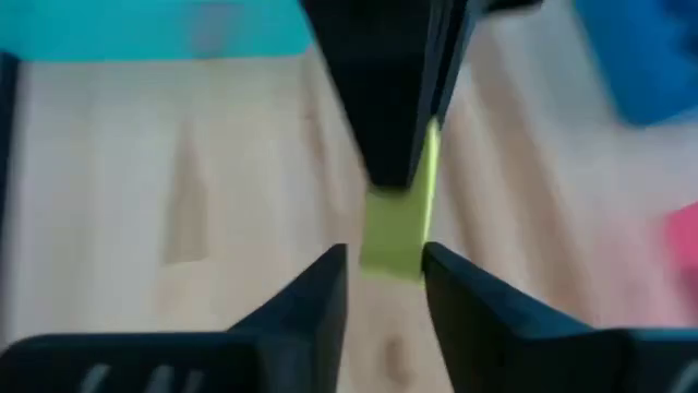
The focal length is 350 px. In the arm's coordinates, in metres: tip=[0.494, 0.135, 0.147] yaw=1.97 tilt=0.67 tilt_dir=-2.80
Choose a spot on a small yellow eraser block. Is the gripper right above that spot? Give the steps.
Small yellow eraser block: pixel (398, 211)
Spot straight below the gripper: (389, 258)
Gap right in the picture ≈ 0.000 m
Gap up in the picture ≈ 0.011 m
Picture right, in the arm's axes = (cos(yaw), sin(yaw)) = (cos(1.97), sin(1.97)) = (-0.389, 0.921)
Picture up, in the arm's axes = (-sin(yaw), cos(yaw)) = (-0.921, -0.389)
Move = gap right × picture right + gap up × picture up = 0.000 × (-0.389, 0.921) + 0.011 × (-0.921, -0.389) = (-0.010, -0.004) m
New position = tip + move = (0.494, 0.135) + (-0.010, -0.004) = (0.484, 0.131) m
Distance to move = √((-0.010)² + (-0.004)²) = 0.011 m
Lined up (within 0.02 m)? 0.011 < 0.02, so yes
